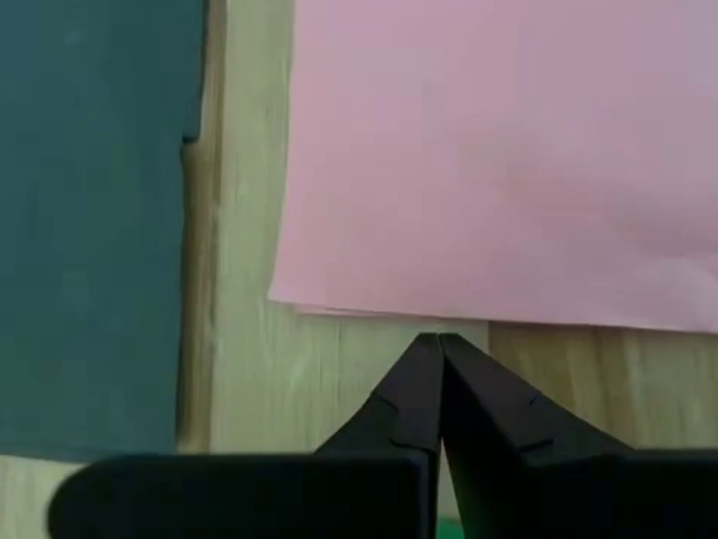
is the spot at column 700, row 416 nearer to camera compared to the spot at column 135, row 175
Yes.
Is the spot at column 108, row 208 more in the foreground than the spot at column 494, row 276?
No.
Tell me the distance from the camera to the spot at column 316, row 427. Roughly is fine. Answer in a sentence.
The spot at column 316, row 427 lies at roughly 10 cm from the camera.
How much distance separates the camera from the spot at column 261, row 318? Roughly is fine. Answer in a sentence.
Along the camera's viewing axis, the spot at column 261, row 318 is 11 cm out.
